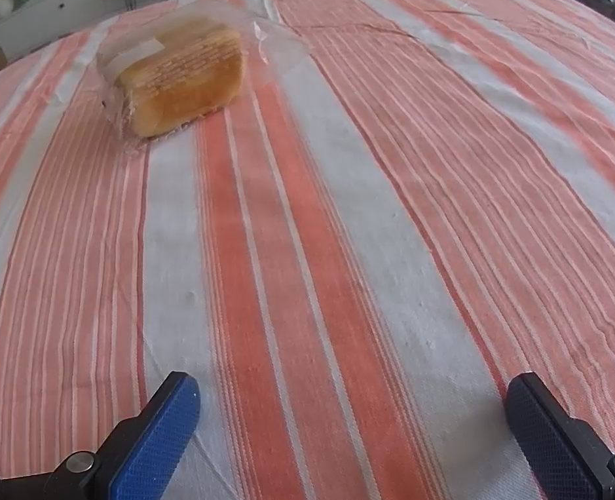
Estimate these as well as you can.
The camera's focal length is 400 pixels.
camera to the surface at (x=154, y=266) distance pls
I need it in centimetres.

12.5 cm

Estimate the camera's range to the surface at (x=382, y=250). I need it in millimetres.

120 mm

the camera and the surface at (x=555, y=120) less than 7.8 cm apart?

No

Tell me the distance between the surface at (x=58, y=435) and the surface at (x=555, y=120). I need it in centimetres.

23.2 cm

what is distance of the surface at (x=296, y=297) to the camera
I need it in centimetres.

11.2 cm

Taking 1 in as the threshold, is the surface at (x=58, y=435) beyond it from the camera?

Yes

